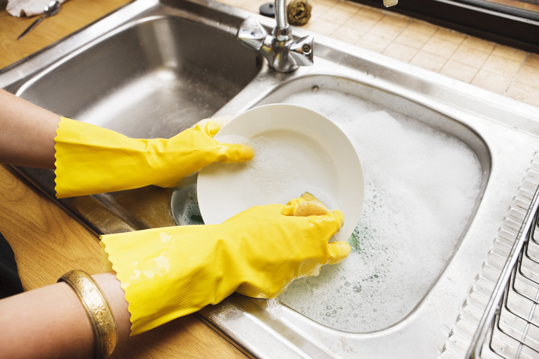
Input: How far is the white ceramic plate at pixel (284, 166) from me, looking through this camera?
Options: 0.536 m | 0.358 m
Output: 0.536 m
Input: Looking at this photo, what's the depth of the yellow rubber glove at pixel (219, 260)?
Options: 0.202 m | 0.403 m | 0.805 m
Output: 0.403 m
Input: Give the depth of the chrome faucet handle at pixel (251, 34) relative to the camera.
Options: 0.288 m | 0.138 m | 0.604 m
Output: 0.604 m
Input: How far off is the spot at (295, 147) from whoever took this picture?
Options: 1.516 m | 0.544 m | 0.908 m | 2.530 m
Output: 0.544 m
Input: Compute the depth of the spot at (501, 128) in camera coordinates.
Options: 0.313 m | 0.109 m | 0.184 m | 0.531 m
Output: 0.531 m
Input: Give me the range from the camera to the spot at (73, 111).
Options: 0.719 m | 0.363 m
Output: 0.719 m
